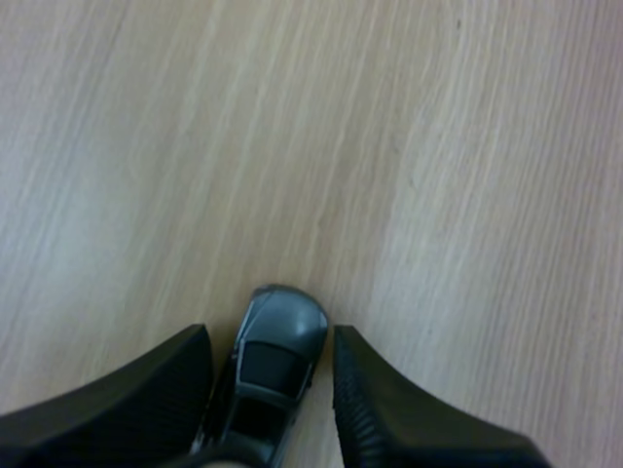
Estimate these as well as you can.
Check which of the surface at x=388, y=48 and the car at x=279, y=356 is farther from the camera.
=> The surface at x=388, y=48.
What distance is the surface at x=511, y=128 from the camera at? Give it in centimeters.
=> Around 14.2 cm.
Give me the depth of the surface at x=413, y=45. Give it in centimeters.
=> Around 13.8 cm.
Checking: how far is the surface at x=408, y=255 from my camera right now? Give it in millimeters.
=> Around 133 mm.
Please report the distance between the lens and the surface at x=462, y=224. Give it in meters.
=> Around 0.137 m.
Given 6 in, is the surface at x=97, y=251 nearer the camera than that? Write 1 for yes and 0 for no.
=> 1
